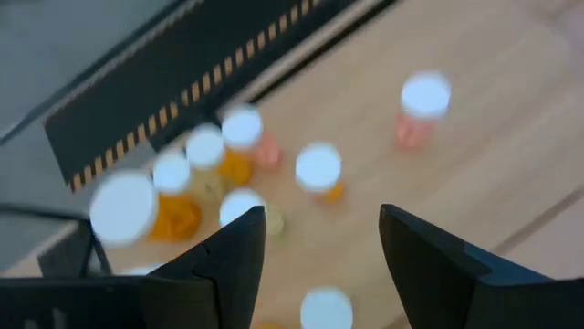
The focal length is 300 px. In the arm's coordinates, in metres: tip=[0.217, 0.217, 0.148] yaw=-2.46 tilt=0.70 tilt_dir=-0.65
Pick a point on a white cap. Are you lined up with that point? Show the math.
White cap: at (124, 201)
Where the gripper would land if lowered straight down: (339, 242)
Error right in the picture ≈ -0.127 m
Error up in the picture ≈ 0.021 m
Picture right, in the arm's axes = (cos(yaw), sin(yaw)) = (cos(-2.46), sin(-2.46)) = (-0.777, -0.630)
Picture up, in the arm's axes = (-sin(yaw), cos(yaw)) = (0.630, -0.777)
Move = error right × picture right + error up × picture up = -0.127 × (-0.777, -0.630) + 0.021 × (0.630, -0.777) = (0.112, 0.064) m
Target = tip + move = (0.217, 0.217) + (0.112, 0.064) = (0.329, 0.281) m
Distance to move = √(0.112² + 0.064²) = 0.129 m
Lined up (within 0.02 m)? 0.129 ≥ 0.02, so no
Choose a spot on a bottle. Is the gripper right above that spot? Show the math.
Bottle: at (426, 90)
Where the gripper would land if lowered straight down: (339, 242)
Error right in the picture ≈ 0.057 m
Error up in the picture ≈ 0.078 m
Picture right, in the arm's axes = (cos(yaw), sin(yaw)) = (cos(-2.46), sin(-2.46)) = (-0.777, -0.630)
Picture up, in the arm's axes = (-sin(yaw), cos(yaw)) = (0.630, -0.777)
Move = error right × picture right + error up × picture up = 0.057 × (-0.777, -0.630) + 0.078 × (0.630, -0.777) = (0.005, -0.097) m
Target = tip + move = (0.217, 0.217) + (0.005, -0.097) = (0.222, 0.120) m
Distance to move = √(0.005² + (-0.097)²) = 0.097 m
Lined up (within 0.02 m)? 0.097 ≥ 0.02, so no
